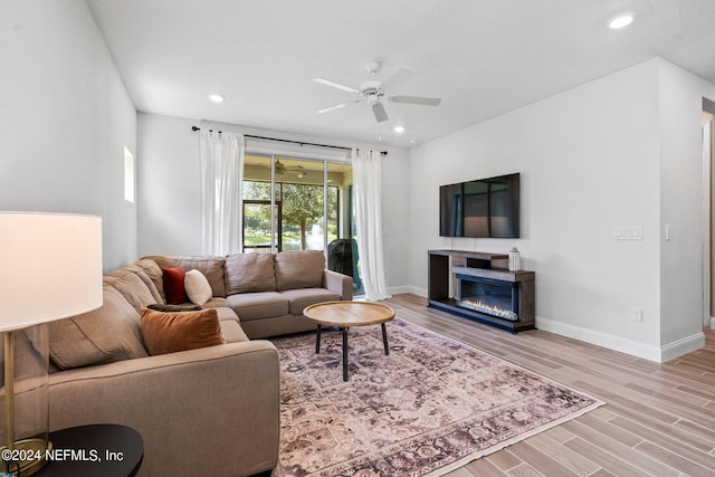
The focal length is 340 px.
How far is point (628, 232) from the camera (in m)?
3.172
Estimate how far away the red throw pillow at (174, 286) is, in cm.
333.8
